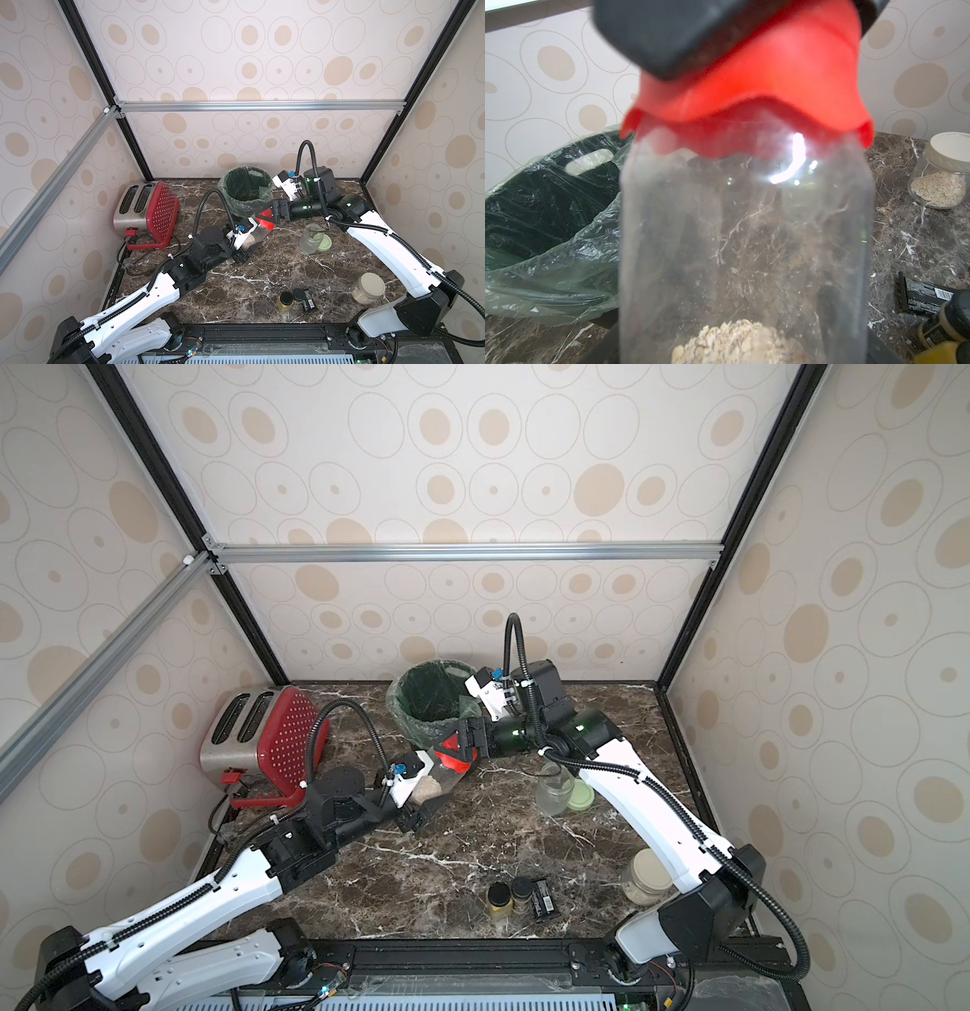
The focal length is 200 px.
| estimated depth of the surface at (538, 88) (cm) | 43 |
| estimated depth of the surface at (936, 314) (cm) | 23 |
| estimated depth of the oatmeal at (735, 340) (cm) | 5 |
